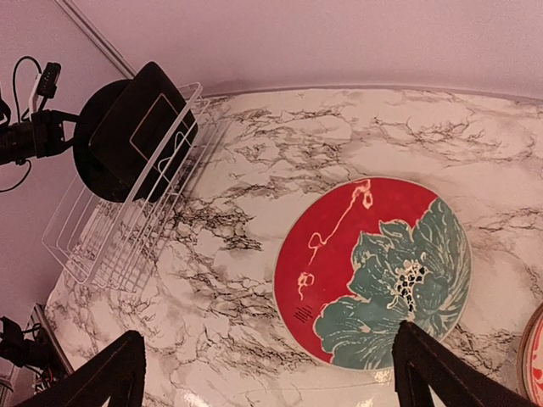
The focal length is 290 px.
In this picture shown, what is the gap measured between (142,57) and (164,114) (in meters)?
0.392

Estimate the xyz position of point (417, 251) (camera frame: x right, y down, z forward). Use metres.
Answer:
(0.159, 0.052, 0.273)

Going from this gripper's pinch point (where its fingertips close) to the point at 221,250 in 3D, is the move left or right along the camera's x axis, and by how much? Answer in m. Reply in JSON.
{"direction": "left", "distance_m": 0.064}

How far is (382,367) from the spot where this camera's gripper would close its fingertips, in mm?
190

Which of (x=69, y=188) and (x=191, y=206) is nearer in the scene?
(x=191, y=206)

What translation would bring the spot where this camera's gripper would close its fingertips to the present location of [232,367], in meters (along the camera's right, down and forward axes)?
(-0.041, 0.155, 0.229)

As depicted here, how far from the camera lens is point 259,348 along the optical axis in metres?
0.322

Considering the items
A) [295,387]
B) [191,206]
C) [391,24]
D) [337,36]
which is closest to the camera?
[295,387]

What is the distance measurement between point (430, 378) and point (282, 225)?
0.335 metres

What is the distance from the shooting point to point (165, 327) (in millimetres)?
398

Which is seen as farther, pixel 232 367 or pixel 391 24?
pixel 391 24

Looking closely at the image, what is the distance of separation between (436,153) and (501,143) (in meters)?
0.098

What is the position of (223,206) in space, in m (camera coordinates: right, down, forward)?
(-0.066, 0.008, 0.471)

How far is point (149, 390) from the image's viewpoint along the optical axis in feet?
1.149

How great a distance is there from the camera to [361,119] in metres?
0.434

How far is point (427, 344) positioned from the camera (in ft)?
0.242

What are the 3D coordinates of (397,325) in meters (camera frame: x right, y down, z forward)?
(0.129, 0.119, 0.245)

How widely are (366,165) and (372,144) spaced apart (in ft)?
0.128

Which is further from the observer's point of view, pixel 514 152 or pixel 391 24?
pixel 391 24

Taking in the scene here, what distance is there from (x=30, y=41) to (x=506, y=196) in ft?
3.341

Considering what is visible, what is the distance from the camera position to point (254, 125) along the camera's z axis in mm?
546

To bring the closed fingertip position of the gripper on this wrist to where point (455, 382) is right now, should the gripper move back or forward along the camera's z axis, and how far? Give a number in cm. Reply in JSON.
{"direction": "back", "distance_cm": 3.9}

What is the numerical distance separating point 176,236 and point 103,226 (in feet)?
0.915

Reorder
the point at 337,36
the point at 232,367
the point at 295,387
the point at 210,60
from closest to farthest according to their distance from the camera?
the point at 295,387, the point at 232,367, the point at 337,36, the point at 210,60

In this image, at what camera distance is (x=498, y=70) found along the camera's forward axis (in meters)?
0.313

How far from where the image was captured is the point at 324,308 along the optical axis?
0.291m

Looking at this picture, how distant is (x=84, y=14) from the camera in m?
0.595
